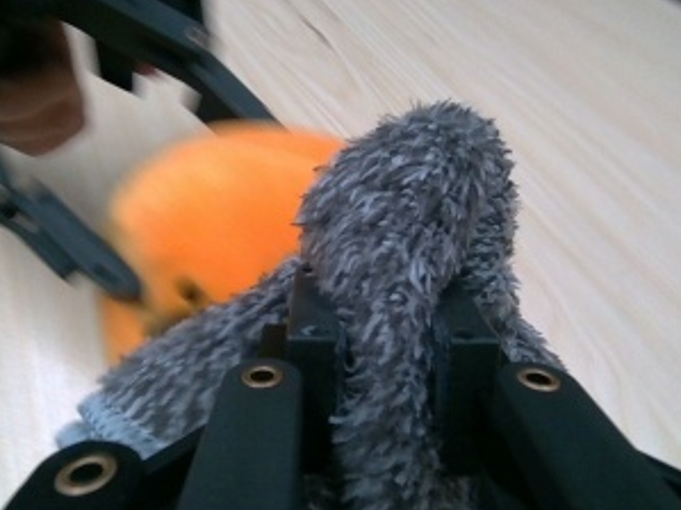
Prompt: Is the distance from the camera to the surface at x=565, y=92 smaller than the distance from the camera to the ball @ x=206, y=217?
Response: no

Prompt: Is it the surface at x=404, y=99 or the surface at x=479, y=369 that's closer to the camera?
Response: surface at x=479, y=369

Prompt: Does the surface at x=360, y=181 fall at a range of less than 150 mm from the camera?
Response: yes

Prompt: Estimate depth: the surface at x=363, y=181. (in millimetres) Digits only.
Response: 83

Prompt: How far into the scene is the surface at x=670, y=317, counting from the camera in millimetres? Digits only.
Response: 251

Prompt: How far is the surface at x=363, y=247 from where the picture was taken in millimetres? Digits only.
Response: 81

Prompt: Give the 3D distance separating the ball @ x=206, y=217 and the surface at x=404, y=99. (in millimetres) Digits only.
Response: 267

Prompt: How long would a straight line from the surface at x=360, y=181 to the surface at x=670, y=317 be in millimetres? Digits only.
Response: 236

